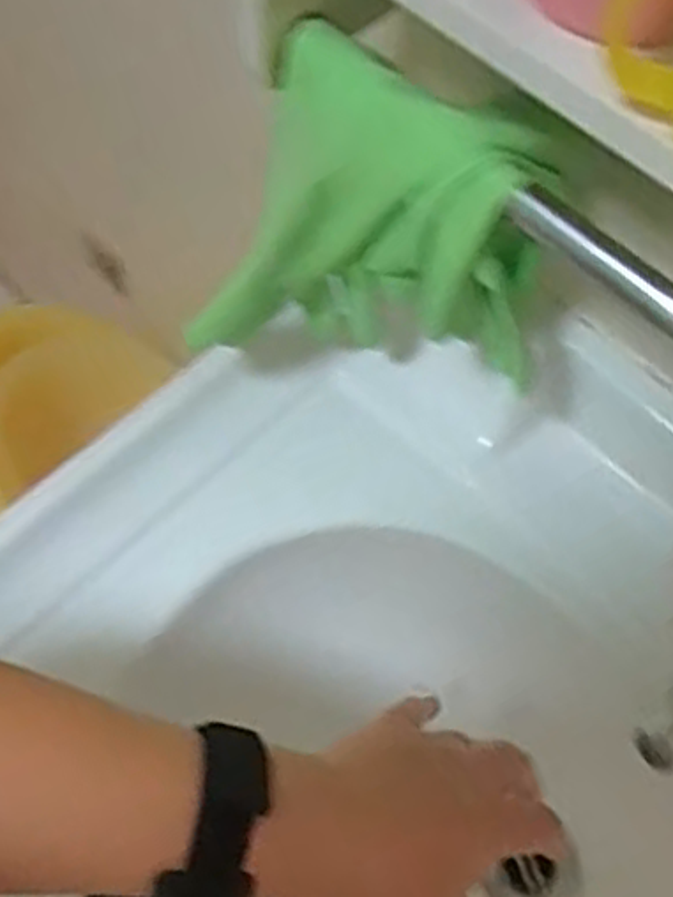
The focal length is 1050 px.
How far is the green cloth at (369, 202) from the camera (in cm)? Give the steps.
Opposite edges: (184, 331), (526, 382)
Physical span ≈ 16.5 cm
Span in the image = sqrt((526 - 184)^2 + (382 - 331)^2) = 346 px
Distance = focal length * physical span / span in the image = 1050 * 16.5 / 346 = 50.1 cm
